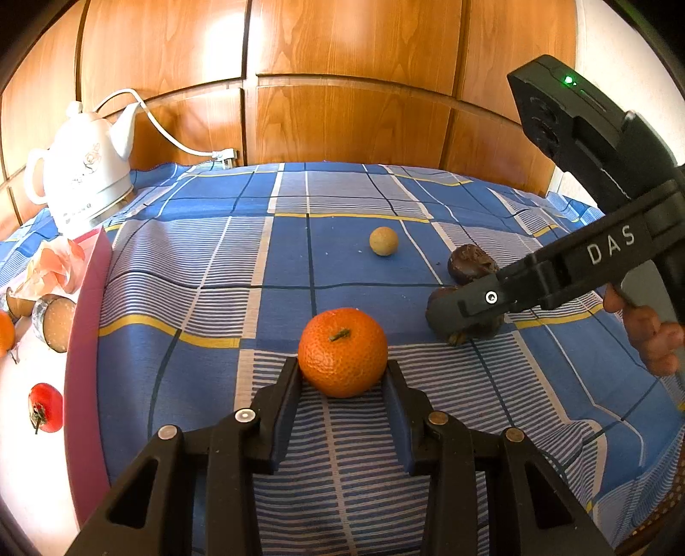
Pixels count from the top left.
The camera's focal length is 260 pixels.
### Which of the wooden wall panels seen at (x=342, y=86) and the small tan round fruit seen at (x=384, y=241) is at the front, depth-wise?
the small tan round fruit

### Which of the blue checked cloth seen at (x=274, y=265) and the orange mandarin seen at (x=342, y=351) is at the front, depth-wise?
the orange mandarin

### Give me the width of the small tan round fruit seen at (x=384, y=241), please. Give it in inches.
around 0.9 inches

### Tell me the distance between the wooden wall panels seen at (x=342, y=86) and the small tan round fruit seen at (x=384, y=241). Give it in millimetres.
around 353 millimetres

